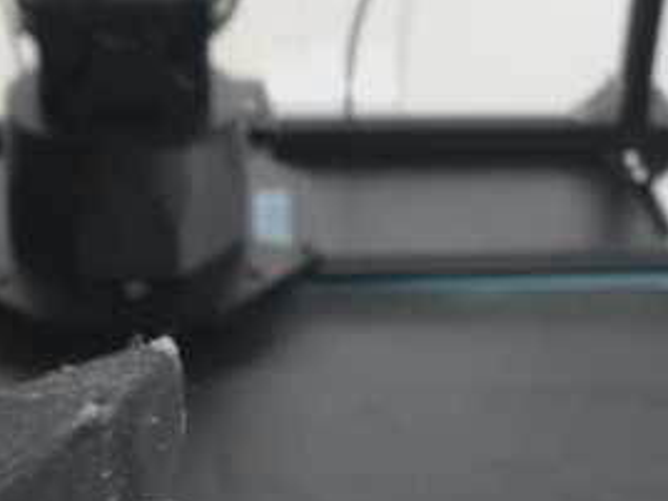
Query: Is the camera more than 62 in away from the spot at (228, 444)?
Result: nope
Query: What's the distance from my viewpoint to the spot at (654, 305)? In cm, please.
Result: approximately 86.8 cm
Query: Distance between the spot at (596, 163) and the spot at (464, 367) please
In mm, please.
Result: approximately 244 mm
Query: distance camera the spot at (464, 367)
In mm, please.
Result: approximately 813 mm
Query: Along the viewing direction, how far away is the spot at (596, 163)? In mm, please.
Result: approximately 1003 mm
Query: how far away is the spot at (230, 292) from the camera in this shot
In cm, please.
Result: approximately 82.4 cm
